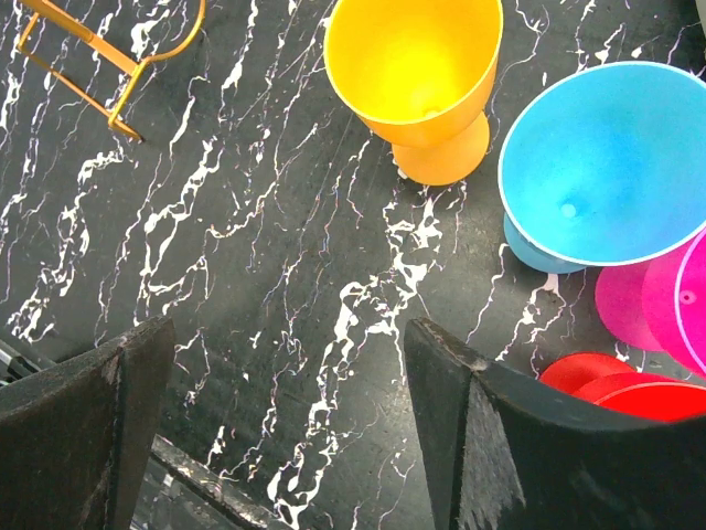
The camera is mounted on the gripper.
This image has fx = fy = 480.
**To bring the yellow goblet seen at x=409, y=50 horizontally closer to the pink disc seen at x=621, y=278, is moving it rightward in the image the wrong way?**
No.

**If you cut the photo in half but wanted to keep the blue bowl seen at x=621, y=154, which half would you throw away, left or right?**
Left.

**Making a two-panel strip of the yellow goblet seen at x=409, y=50 and the pink disc seen at x=621, y=278 arranged as they are in the photo, which panel goes on the left, the pink disc seen at x=621, y=278 or the yellow goblet seen at x=409, y=50?**
The yellow goblet.

